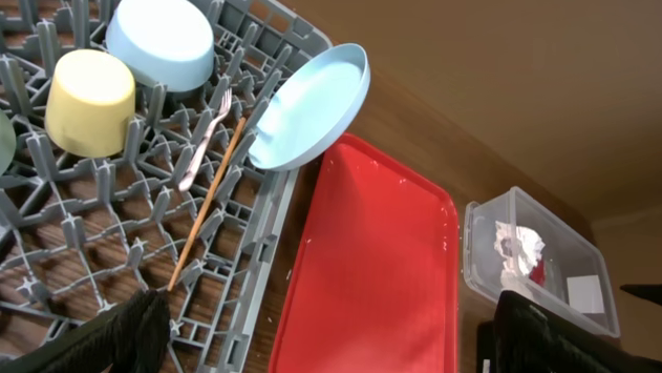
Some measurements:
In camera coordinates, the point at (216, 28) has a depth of 0.510 metres.
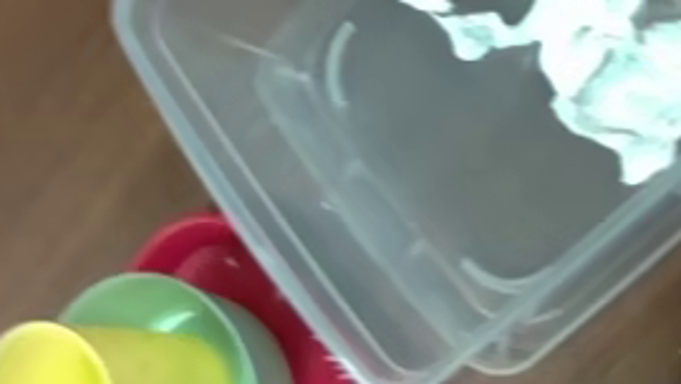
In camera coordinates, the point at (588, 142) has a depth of 0.314 metres.
